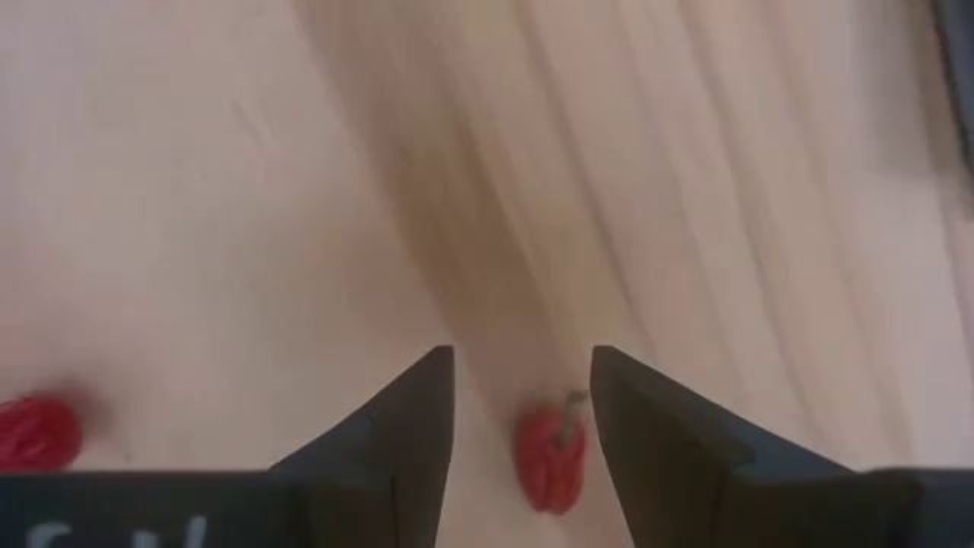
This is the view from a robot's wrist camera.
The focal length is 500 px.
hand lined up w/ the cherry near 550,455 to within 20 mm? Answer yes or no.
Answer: no
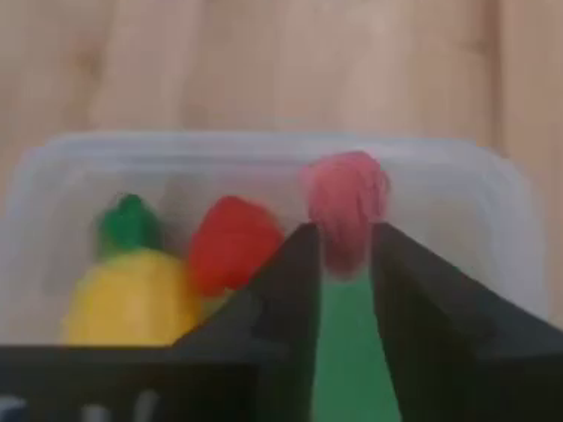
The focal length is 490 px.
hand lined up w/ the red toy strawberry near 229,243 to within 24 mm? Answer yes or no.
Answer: no
